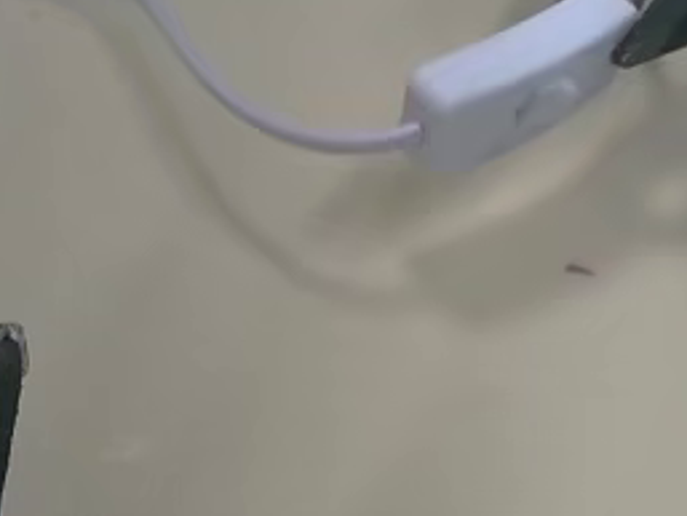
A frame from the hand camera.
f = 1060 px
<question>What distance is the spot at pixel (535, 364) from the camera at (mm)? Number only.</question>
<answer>239</answer>
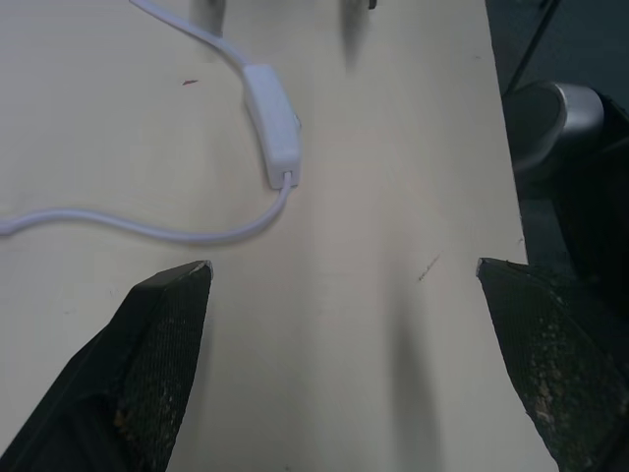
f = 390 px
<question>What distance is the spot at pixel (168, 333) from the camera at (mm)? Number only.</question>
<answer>74</answer>
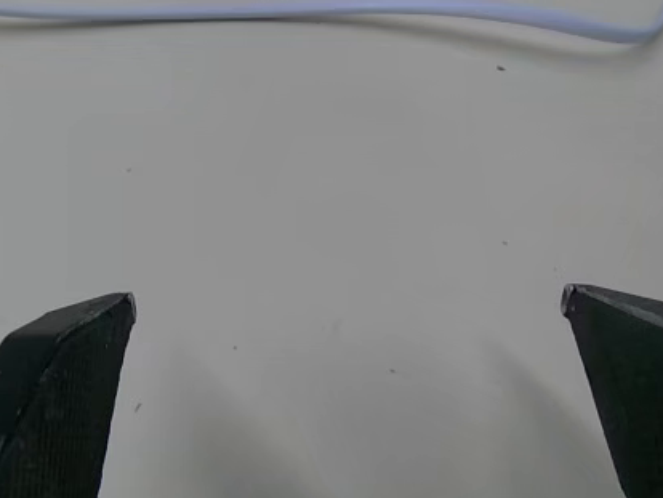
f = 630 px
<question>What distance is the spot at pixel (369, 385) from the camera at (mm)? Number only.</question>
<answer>134</answer>
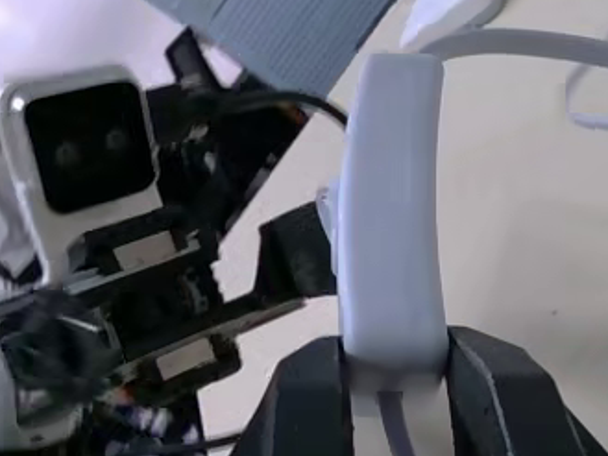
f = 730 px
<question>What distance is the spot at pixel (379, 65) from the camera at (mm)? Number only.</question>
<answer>112</answer>
